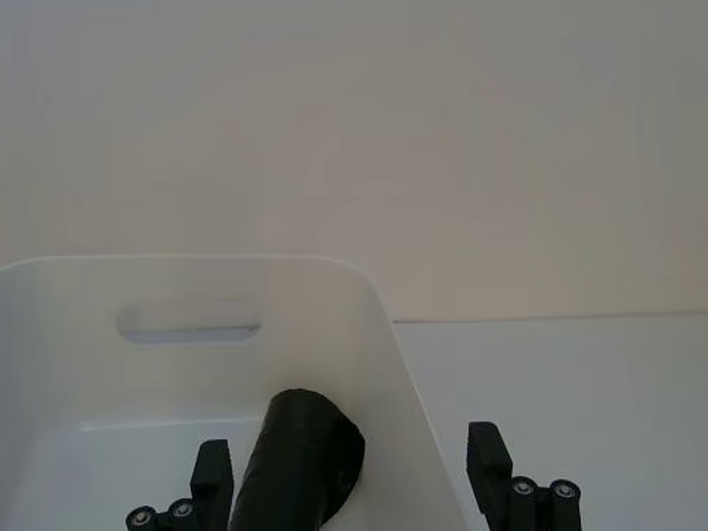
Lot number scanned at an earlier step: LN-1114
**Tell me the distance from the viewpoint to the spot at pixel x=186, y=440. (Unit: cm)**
34.7cm

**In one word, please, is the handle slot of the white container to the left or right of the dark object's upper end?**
Left

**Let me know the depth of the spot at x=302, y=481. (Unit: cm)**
29.6cm

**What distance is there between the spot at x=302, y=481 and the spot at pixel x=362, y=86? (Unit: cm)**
22.6cm

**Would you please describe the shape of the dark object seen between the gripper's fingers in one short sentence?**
It is roughly cylindrical.

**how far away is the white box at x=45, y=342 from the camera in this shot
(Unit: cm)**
30.7cm

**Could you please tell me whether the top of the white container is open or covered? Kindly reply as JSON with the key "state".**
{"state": "open"}

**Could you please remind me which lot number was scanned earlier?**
Lot number LN-1114

